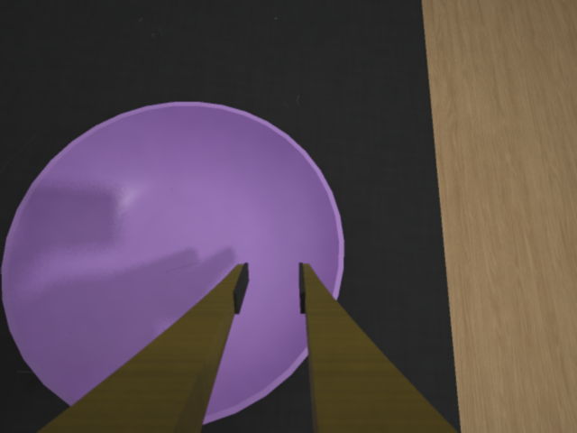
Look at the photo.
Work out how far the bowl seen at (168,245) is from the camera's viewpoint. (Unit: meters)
0.195 m
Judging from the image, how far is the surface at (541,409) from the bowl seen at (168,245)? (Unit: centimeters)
123.9 cm
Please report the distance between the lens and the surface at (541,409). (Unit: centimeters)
89.0 cm
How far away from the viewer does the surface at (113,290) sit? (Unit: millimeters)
181 mm
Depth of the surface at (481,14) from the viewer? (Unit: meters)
1.363 m
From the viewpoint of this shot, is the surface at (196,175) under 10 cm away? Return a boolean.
false
